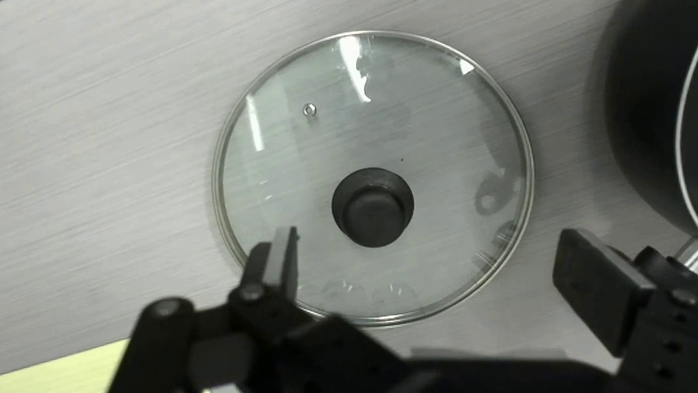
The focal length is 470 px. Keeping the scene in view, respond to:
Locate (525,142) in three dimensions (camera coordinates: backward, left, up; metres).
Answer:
(-0.362, -0.133, 0.041)

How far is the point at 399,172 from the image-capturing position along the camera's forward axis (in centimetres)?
37.6

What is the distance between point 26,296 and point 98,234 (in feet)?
0.340

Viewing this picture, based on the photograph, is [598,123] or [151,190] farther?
[151,190]

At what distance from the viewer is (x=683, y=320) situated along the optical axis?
0.109m

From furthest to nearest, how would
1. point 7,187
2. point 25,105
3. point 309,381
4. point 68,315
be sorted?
1. point 68,315
2. point 7,187
3. point 25,105
4. point 309,381

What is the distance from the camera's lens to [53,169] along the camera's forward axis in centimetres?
38.3

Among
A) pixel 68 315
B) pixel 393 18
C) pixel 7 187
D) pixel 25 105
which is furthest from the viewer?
pixel 68 315

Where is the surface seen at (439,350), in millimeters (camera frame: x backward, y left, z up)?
(-440, -83, -141)

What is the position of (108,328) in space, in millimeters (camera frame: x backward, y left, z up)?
(-443, 226, -125)

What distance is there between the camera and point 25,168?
0.384 m

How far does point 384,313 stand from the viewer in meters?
0.427

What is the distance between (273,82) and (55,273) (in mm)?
267

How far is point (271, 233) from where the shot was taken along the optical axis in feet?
1.313

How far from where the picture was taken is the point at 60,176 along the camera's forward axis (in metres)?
0.386

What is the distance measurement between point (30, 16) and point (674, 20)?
41.7 cm

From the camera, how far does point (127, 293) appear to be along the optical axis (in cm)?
42.8

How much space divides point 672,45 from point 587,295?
0.602 feet

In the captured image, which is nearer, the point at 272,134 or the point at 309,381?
the point at 309,381

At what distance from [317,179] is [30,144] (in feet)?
0.764

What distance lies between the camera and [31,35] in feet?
1.129

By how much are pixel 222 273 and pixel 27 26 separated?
0.241m

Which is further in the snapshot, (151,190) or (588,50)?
(151,190)
